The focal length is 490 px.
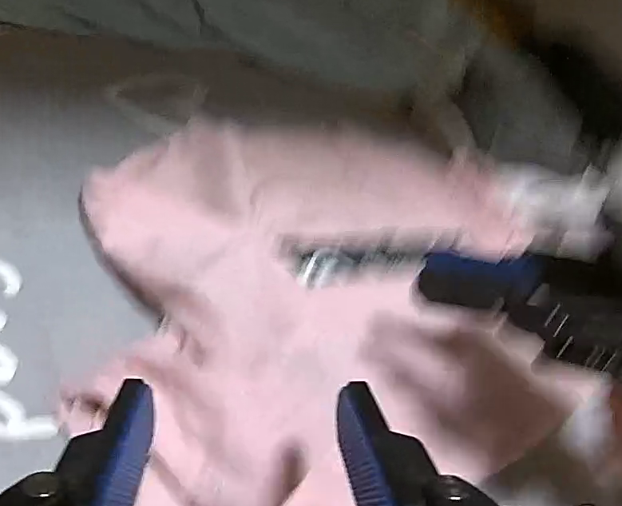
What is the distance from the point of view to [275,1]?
0.595 meters

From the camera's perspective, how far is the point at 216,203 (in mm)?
325

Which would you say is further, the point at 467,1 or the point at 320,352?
the point at 467,1

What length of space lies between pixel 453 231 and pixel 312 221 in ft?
0.543

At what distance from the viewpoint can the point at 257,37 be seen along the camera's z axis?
59.4 cm

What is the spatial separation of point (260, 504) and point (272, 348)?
87 millimetres

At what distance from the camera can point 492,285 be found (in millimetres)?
225

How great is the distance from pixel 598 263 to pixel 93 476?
26.0 cm

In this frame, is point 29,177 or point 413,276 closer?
point 29,177

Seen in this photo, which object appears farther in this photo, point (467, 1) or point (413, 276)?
point (467, 1)

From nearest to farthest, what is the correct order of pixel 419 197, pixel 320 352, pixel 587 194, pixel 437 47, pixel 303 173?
pixel 320 352, pixel 303 173, pixel 419 197, pixel 587 194, pixel 437 47

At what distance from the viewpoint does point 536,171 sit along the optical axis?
55.5 centimetres

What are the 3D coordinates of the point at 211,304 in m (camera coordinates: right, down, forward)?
(-0.051, 0.027, 0.249)

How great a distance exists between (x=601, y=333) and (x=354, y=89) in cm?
56.0

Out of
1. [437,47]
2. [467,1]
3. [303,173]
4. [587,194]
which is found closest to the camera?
[303,173]

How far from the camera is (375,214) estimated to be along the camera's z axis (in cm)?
41.3

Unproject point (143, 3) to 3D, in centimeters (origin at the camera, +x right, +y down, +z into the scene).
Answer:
(-19.6, -30.9, 52.2)

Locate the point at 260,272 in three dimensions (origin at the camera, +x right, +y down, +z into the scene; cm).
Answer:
(-3.0, 1.2, 28.9)

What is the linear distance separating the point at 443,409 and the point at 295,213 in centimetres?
17.6

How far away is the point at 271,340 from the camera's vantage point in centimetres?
25.2

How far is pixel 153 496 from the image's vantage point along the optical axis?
163 mm

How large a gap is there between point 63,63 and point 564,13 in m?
1.309

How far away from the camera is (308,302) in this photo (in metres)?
0.289
